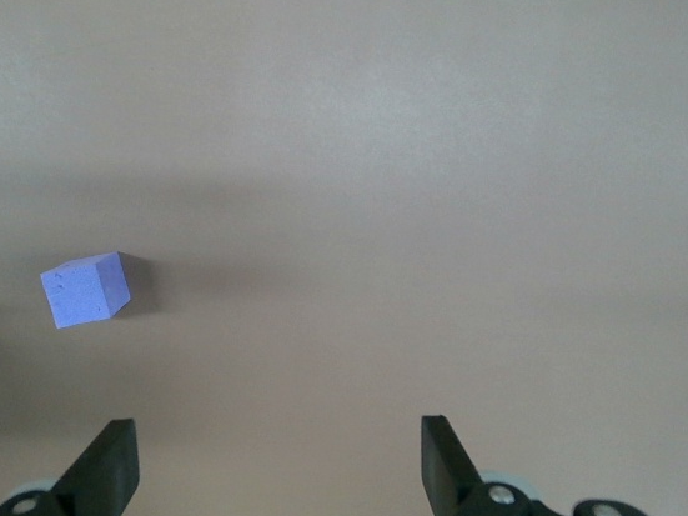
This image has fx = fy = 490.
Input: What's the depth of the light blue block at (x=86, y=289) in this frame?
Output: 49.3 cm
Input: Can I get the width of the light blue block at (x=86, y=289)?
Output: 7.9 cm
